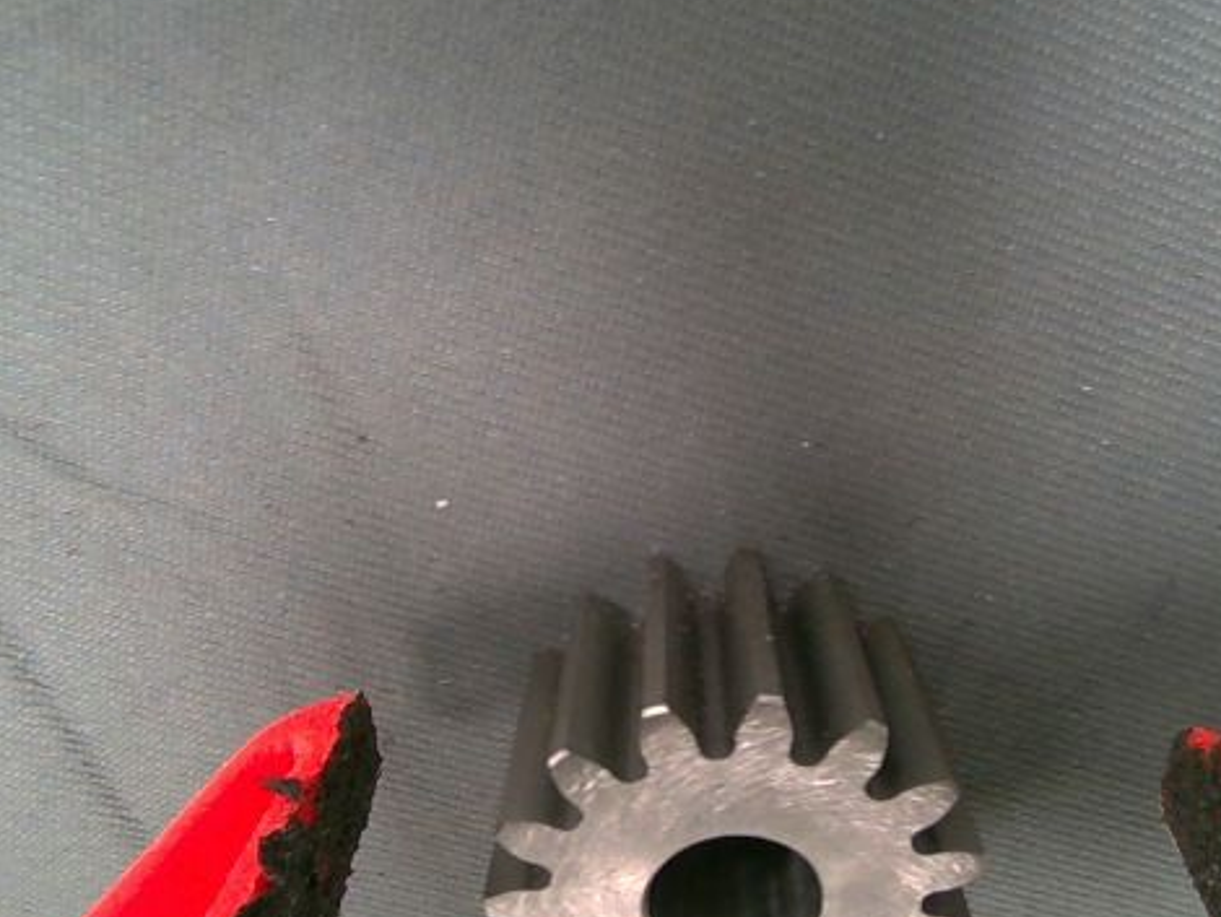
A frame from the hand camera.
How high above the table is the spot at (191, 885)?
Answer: 0.036 m
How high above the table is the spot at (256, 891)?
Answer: 0.036 m
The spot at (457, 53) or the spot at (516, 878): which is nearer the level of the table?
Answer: The spot at (457, 53)
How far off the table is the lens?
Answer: 0.089 m
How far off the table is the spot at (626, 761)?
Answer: 0.023 m
